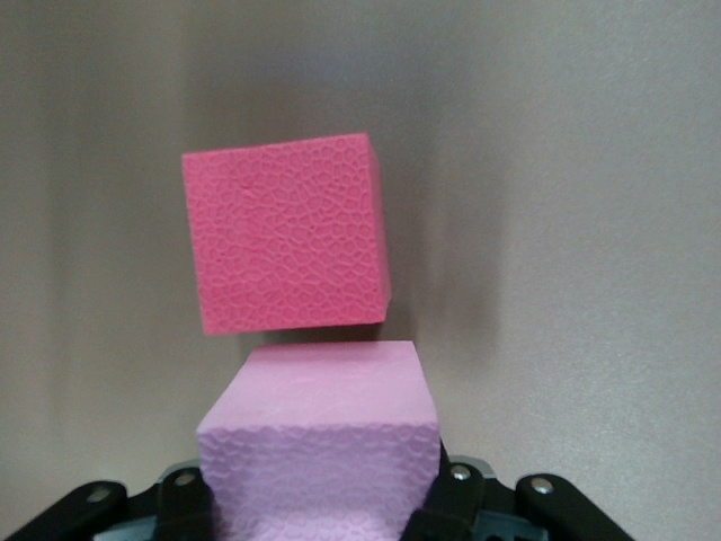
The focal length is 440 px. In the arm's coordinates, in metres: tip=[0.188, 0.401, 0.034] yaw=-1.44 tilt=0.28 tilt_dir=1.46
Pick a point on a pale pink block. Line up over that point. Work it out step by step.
Pale pink block: pixel (319, 442)
Where the gripper would land: (334, 431)
Offset right in the image: about 0.014 m, ignoring height (the point only appears left of the landing spot because of the viewpoint)
Offset up in the image: about 0.020 m, ignoring height (the point only appears below the landing spot because of the viewpoint)
Image right, in the arm's axes = (cos(yaw), sin(yaw)) = (cos(-1.44), sin(-1.44)) = (0.130, -0.991)
Image up, in the arm's axes = (-sin(yaw), cos(yaw)) = (0.991, 0.130)
Move = offset right * image right + offset up * image up = 0.014 * (0.130, -0.991) + 0.020 * (0.991, 0.130) = (0.022, -0.011) m
Target = tip + move = (0.188, 0.401) + (0.022, -0.011) = (0.210, 0.390) m
Length of the move = sqrt(0.022^2 + (-0.011)^2) = 0.025 m
Lined up before the move (within 0.02 m)? 0.025 >= 0.02, so no
